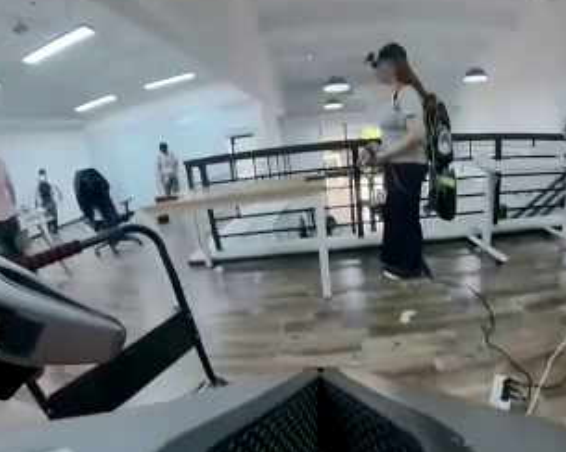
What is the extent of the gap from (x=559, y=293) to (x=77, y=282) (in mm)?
4160

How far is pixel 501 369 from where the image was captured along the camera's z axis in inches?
34.97

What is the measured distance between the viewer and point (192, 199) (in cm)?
170.8

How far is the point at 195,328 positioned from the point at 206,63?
10.601 feet

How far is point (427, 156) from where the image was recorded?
1549mm

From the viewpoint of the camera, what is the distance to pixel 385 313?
1.481 meters

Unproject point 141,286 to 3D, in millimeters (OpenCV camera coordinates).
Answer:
(-1261, 526, 2363)

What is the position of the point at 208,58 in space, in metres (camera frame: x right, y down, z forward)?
(-0.899, -1.944, 2.975)

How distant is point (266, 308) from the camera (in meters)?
1.758

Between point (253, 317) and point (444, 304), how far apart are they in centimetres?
115.8

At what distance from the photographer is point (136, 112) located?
5.188m

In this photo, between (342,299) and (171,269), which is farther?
(342,299)

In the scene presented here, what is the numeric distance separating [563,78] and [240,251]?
19.634 ft

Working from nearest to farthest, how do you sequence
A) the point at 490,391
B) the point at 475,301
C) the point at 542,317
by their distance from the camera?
1. the point at 490,391
2. the point at 542,317
3. the point at 475,301

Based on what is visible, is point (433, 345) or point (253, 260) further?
point (253, 260)

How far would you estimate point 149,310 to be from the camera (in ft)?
6.347

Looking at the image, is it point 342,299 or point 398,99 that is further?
point 342,299

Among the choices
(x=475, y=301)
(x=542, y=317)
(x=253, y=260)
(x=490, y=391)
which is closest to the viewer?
(x=490, y=391)

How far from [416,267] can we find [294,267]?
0.978 meters

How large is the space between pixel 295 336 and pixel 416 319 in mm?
667

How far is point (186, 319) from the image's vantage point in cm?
84.8

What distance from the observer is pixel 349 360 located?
1.191m

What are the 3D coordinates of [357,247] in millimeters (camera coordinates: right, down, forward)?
(672, 194, 2463)
